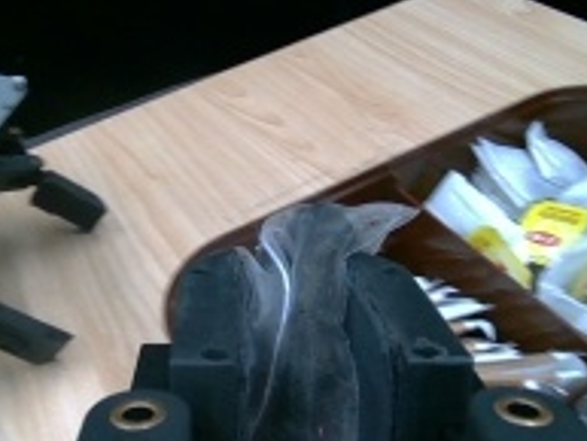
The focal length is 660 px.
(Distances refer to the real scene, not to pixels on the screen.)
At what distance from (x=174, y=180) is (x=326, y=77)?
14.8 cm

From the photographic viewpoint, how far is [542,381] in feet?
0.73

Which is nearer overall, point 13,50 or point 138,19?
point 13,50

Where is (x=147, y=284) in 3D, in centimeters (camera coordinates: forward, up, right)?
(34.4, -3.4, -7.8)

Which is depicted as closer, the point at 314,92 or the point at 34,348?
the point at 34,348

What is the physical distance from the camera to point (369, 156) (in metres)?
0.41

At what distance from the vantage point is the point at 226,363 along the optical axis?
0.07 m

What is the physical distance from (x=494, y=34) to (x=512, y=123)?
0.676 ft

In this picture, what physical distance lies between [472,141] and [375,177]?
5.5 centimetres

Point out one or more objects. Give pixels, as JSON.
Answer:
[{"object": "clear packet", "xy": [299, 305]}]

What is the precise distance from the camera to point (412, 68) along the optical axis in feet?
1.60

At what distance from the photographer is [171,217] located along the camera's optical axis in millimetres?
384

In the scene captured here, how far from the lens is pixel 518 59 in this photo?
0.49m

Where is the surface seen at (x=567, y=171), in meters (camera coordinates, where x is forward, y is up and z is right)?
(0.323, 0.022, 0.127)

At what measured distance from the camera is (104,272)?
0.35m

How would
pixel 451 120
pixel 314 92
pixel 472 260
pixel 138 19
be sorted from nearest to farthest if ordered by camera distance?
pixel 472 260 < pixel 451 120 < pixel 314 92 < pixel 138 19

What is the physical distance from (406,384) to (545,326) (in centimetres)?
19.2

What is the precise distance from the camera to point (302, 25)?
149.2 cm
